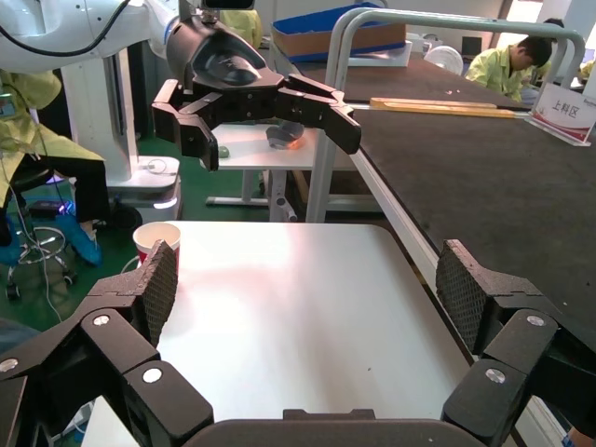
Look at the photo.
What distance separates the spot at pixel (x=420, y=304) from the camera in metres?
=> approximately 0.77 meters
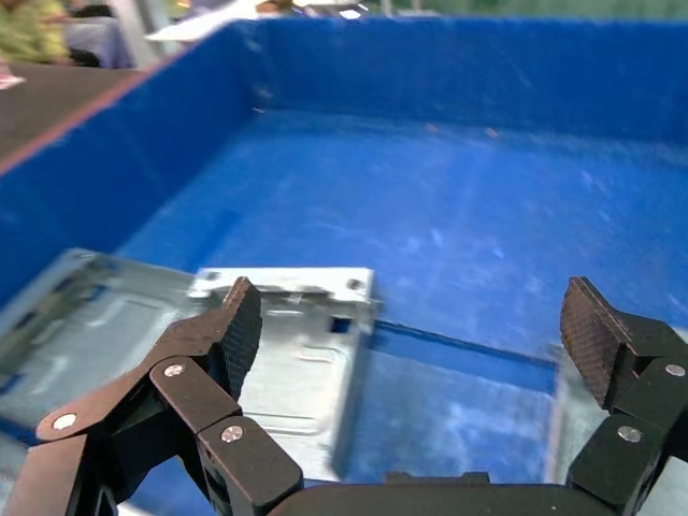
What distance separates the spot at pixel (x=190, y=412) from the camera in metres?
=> approximately 0.09 meters
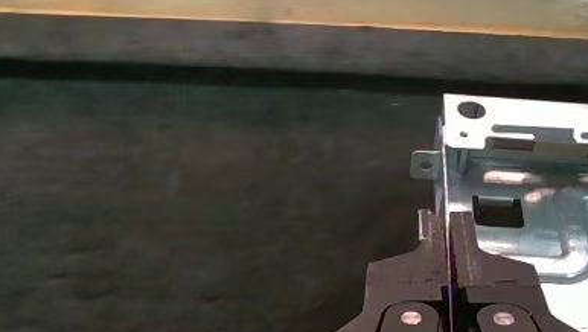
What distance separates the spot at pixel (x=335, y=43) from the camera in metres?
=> approximately 0.21 meters
